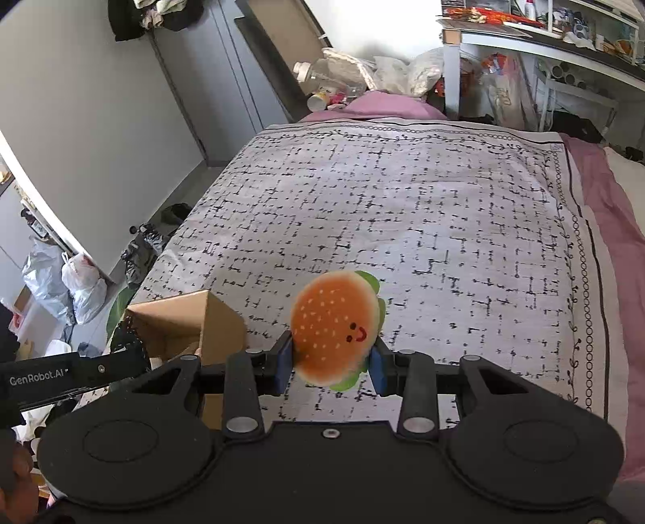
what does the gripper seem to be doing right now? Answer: holding a soft toy over a bed
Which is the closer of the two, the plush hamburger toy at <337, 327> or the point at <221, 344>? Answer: plush hamburger toy at <337, 327>
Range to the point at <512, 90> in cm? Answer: 70.3
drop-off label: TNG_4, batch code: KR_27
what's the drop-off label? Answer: TNG_4
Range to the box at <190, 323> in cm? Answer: 36.9
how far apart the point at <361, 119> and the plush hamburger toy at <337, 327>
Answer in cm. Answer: 70.4
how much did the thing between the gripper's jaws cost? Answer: i can't tell its price from a photo.
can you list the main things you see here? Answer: gripper, burger-like plush toy, bed, cardboard box, plastic bags, shoes, desk
